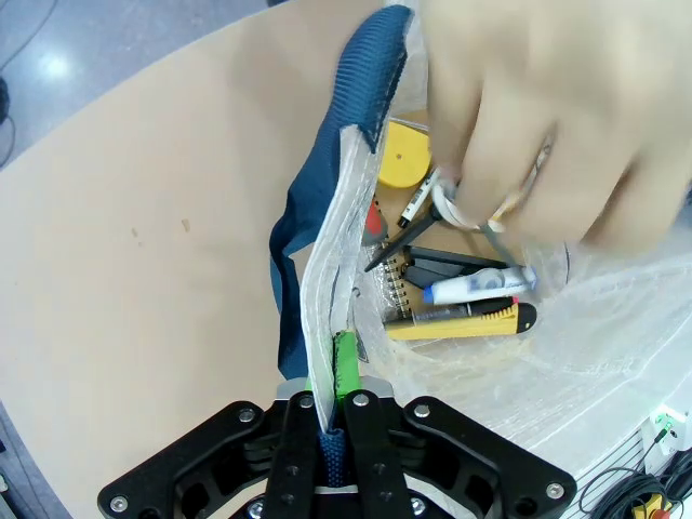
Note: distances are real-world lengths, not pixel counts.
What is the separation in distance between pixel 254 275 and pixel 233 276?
22 millimetres

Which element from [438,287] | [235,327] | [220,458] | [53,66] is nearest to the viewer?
[220,458]

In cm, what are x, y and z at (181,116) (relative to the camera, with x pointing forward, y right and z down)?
(36.7, -17.3, -15.6)

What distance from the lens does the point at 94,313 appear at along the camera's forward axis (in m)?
0.368

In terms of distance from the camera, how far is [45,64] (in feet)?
3.792

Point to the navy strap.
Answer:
(306, 203)

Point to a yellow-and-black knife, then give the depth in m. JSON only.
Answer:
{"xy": [465, 320], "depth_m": 0.347}

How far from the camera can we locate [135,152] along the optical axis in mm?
366

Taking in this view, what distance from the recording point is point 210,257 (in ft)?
1.227

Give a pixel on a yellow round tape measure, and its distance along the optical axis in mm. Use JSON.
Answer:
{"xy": [399, 162], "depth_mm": 342}

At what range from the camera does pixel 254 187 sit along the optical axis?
37.5cm

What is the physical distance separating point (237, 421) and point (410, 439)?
0.048 m

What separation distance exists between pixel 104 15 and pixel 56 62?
0.281 metres

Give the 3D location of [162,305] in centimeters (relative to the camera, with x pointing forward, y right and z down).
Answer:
(37.2, -18.8, 4.2)

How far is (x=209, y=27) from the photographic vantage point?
1.216 meters

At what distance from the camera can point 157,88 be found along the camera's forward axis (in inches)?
14.34

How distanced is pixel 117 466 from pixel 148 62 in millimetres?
1380

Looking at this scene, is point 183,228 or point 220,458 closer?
point 220,458

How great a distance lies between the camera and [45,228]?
361 mm

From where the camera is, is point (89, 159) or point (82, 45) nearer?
point (89, 159)
